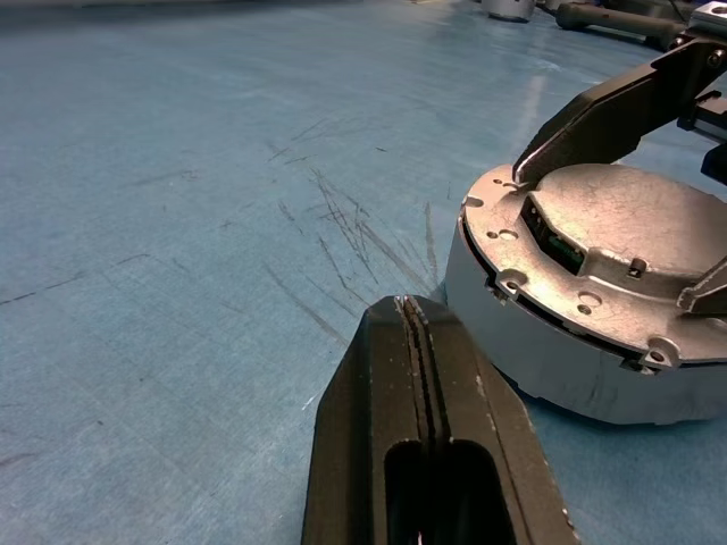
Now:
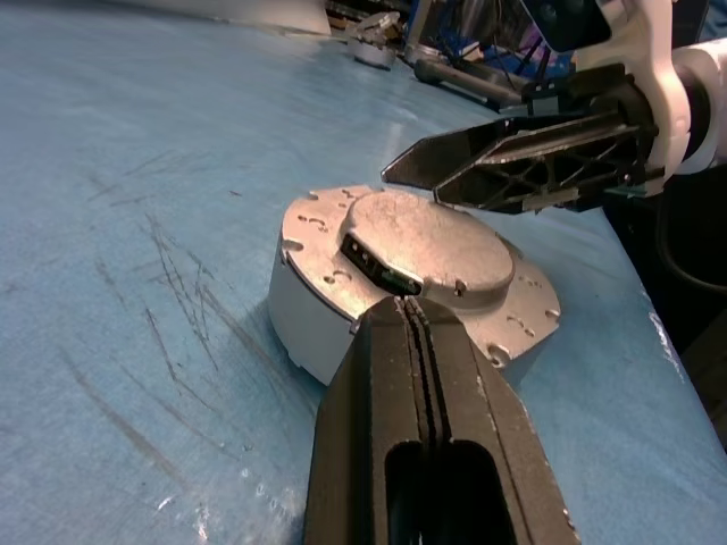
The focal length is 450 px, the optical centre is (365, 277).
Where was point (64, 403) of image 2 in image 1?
[271, 297]
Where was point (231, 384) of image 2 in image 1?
[388, 293]
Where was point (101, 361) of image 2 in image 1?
[292, 272]
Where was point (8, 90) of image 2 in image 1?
[202, 84]
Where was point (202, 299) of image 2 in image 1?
[361, 231]
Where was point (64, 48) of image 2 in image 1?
[234, 45]
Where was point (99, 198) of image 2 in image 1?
[275, 158]
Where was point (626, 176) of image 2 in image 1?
out of view
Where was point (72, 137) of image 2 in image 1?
[250, 115]
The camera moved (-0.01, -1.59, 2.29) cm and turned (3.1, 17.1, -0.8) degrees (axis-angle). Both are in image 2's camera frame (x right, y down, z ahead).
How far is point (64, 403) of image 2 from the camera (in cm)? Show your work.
Same point in image 1: (271, 297)
Lens distortion: small
Corrected for the turn = (271, 297) rotated by (-3.1, -17.1, 0.8) degrees = (115, 323)
Disparity in y = 323 - 403 = -80 px
Pixels from centre = 323 - 277 = 46 px
Depth = (focal length * move down - pixels from centre * move ahead) / disparity = (450 * (-1.59) - 46 * 2.29) / (-80) = (-715.5 - 105.34) / (-80) = -820.84 / (-80) = 10.3 cm
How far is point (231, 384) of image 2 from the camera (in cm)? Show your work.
Same point in image 1: (388, 293)
Lens distortion: small
Corrected for the turn = (388, 293) rotated by (-3.1, -17.1, 0.8) degrees = (251, 318)
Disparity in y = 318 - 384 = -66 px
Pixels from centre = 318 - 277 = 41 px
Depth = (focal length * move down - pixels from centre * move ahead) / disparity = (450 * (-1.59) - 41 * 2.29) / (-66) = (-715.5 - 93.89) / (-66) = -809.39 / (-66) = 12.3 cm
